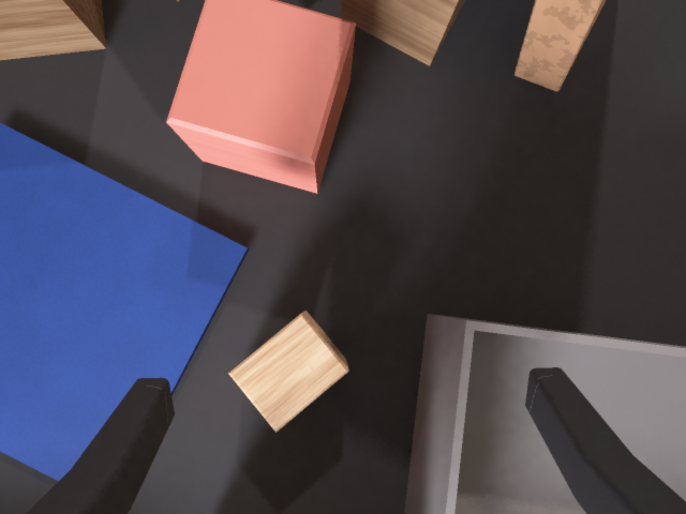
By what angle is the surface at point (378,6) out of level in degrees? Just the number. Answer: 90
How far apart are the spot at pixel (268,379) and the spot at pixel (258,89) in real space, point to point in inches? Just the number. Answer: 3
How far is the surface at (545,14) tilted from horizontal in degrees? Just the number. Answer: 90
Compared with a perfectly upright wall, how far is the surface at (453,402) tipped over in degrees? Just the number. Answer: 2
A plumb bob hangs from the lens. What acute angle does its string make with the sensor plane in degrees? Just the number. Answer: 85
